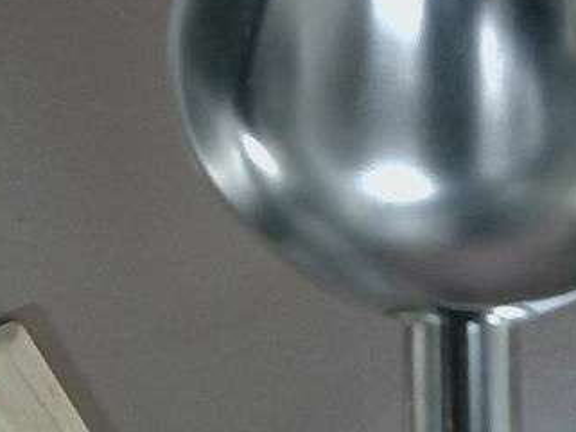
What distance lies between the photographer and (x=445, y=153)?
98 millimetres

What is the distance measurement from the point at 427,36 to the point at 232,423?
309mm

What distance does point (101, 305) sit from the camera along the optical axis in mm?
351

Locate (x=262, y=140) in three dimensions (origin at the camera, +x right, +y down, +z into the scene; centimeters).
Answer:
(-0.3, -1.0, 10.7)

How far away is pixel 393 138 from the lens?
3.88 inches

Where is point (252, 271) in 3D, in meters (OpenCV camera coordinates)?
(-0.015, 0.023, 0.350)

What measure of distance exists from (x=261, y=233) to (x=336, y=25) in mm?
31

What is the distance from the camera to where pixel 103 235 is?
0.339 m

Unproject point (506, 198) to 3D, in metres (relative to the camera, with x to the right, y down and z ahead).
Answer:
(0.027, -0.002, 0.099)

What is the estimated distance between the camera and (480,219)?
0.099m

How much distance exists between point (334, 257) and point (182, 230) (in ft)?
0.780

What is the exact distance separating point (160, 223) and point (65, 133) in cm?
4.9

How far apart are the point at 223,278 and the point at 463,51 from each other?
0.861 ft

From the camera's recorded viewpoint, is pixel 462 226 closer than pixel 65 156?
Yes

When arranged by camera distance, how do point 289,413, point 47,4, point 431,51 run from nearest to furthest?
point 431,51
point 47,4
point 289,413

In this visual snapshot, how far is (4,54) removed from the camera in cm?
30.8

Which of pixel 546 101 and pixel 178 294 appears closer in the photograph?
pixel 546 101

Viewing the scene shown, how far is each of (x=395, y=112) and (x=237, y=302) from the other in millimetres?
264

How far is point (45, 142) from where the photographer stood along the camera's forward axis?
32.2 cm

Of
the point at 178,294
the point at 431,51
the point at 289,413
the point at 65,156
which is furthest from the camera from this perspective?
the point at 289,413

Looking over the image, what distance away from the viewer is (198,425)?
379mm

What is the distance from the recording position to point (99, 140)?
0.323 m

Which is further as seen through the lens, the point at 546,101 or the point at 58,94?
the point at 58,94
